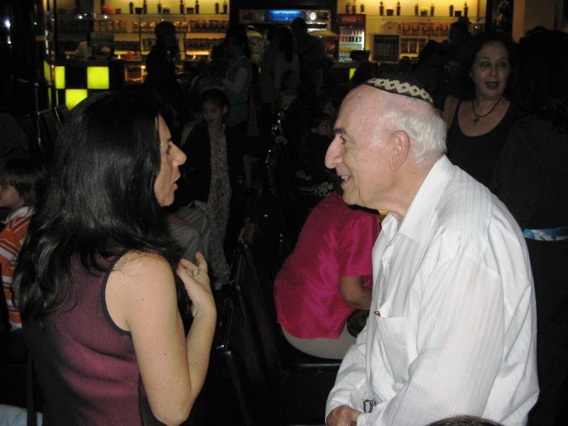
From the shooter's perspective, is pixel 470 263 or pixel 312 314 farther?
pixel 312 314

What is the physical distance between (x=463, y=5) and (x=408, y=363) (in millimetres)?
12058

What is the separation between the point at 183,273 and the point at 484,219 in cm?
74

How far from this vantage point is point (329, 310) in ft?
8.33

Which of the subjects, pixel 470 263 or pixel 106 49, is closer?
pixel 470 263

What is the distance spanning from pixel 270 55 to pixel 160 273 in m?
7.40

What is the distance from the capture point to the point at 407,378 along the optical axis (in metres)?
1.38

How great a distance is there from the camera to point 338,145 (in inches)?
59.9

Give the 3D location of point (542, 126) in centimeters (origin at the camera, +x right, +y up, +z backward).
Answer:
(102, 34, -238)

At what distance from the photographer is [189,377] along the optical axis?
1.39 metres

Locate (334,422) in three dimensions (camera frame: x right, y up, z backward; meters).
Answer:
(0.13, -0.55, -1.59)

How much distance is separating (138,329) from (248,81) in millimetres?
6356

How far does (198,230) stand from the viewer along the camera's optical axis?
3531 millimetres

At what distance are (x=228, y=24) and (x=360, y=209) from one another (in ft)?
34.5

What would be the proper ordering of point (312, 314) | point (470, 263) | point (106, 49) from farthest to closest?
point (106, 49), point (312, 314), point (470, 263)

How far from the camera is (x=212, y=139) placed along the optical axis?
4680 millimetres

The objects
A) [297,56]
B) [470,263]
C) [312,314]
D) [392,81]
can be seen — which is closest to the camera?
[470,263]

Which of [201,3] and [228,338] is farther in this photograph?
[201,3]

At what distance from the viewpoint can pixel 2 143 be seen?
5531mm

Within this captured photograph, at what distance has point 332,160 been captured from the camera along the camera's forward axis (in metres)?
1.55

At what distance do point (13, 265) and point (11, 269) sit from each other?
0.23 feet

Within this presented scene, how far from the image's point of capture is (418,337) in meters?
1.27

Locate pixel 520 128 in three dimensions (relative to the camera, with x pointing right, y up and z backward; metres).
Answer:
(0.93, 0.33, -2.39)
